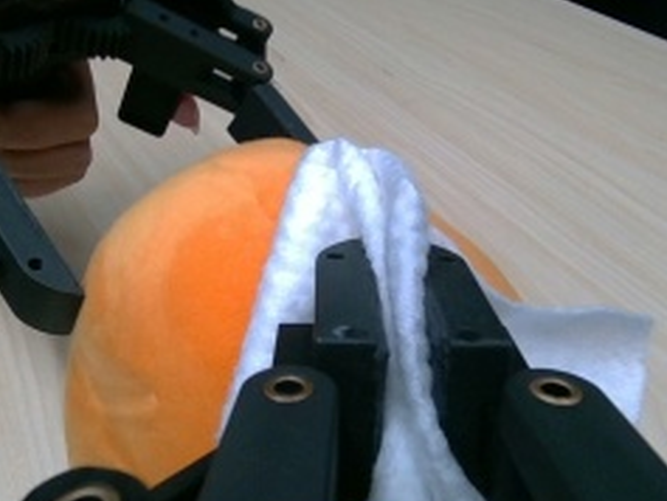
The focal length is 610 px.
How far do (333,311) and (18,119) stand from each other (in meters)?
0.165

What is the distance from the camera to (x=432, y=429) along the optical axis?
80 millimetres

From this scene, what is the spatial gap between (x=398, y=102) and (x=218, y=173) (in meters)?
0.301

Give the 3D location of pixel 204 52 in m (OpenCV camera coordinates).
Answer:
(-0.041, -0.062, 0.190)

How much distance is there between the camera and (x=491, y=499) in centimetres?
7.5

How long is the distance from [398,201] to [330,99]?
1.021 feet

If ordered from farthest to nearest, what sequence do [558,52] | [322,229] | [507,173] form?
[558,52]
[507,173]
[322,229]

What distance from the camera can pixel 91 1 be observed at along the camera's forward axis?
178 millimetres

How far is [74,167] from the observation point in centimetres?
22.4

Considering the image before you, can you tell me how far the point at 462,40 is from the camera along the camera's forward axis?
50.3 centimetres

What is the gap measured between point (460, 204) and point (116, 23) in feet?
0.669

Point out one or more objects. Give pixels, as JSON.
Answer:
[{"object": "white cloth", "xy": [389, 330]}]

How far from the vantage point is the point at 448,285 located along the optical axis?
9.1 cm

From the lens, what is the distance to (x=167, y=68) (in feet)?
0.638

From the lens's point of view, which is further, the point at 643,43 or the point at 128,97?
the point at 643,43

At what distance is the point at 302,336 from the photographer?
3.39 inches

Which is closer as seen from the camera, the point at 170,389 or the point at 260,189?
the point at 170,389

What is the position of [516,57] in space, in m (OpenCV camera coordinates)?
(0.144, -0.152, 0.483)
